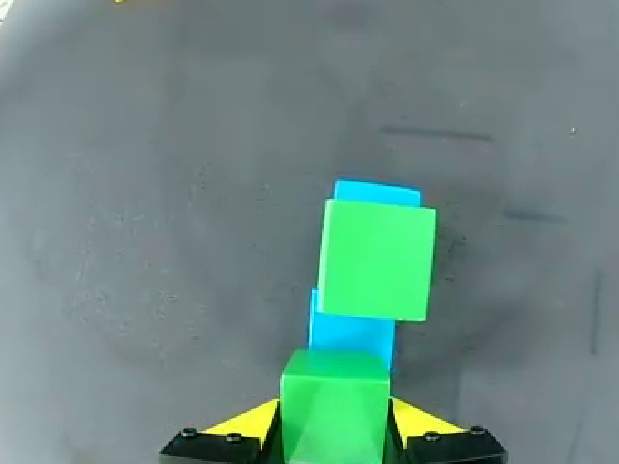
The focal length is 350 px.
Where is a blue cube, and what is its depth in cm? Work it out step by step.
Location: (337, 333)
Edges: (311, 318), (394, 340)
Size in pixels = √((394 - 311)² + (340 - 318)²) = 86 px
Actual size ≈ 3.0 cm
Distance from the camera = focal length × actual size / size in pixels = 350 × 3.0 / 86 = 12.2 cm
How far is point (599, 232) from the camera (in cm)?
14.7
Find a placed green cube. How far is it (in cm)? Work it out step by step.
Location: (377, 247)
Edges: (371, 317), (381, 203)
Size in pixels = √((381 - 371)² + (317 - 203)²) = 114 px
Actual size ≈ 3.0 cm
Distance from the camera = focal length × actual size / size in pixels = 350 × 3.0 / 114 = 9.2 cm
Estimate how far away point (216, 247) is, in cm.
14.7
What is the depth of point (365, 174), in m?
0.15
